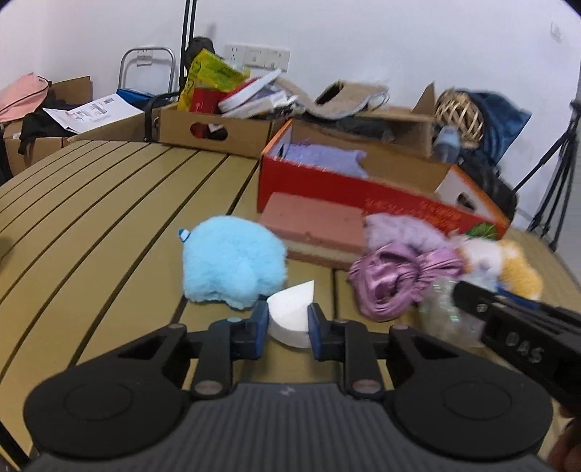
[request] Checking: how far is the spot at (206, 207) from my camera right now, in millimetres? Reply in plain English.
[reply] Somewhere near 311 millimetres.
[request] If you stretched a string from the spot at (105, 204) straight to the spot at (206, 207), how long would it be, in millimetres? Reply in plain English.
[reply] Just about 135 millimetres.
[request] Taking the spot at (172, 279) as the reference, how far behind it is the spot at (182, 97) in depth, in millimetres? Reply in plain English.
[reply] The spot at (182, 97) is farther by 216 millimetres.
[request] How far into the scene is the spot at (188, 302), counting from the camera, in millimetres? Reply in plain English.
[reply] It's roughly 197 millimetres from the lens.
[request] Along the viewing direction, how far away is the spot at (505, 122), in millimetres? Reply in plain English.
[reply] Looks like 657 millimetres.
